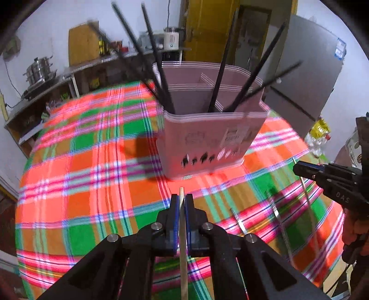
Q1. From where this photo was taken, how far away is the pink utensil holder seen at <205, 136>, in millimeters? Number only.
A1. 161

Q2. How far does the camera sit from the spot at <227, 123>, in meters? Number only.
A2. 0.152

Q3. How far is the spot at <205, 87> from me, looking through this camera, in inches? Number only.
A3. 6.2

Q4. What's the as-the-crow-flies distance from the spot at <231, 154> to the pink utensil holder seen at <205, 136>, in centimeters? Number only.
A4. 7.8

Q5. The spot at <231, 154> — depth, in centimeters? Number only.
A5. 21.7

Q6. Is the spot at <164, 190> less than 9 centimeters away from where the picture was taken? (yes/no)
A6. No.

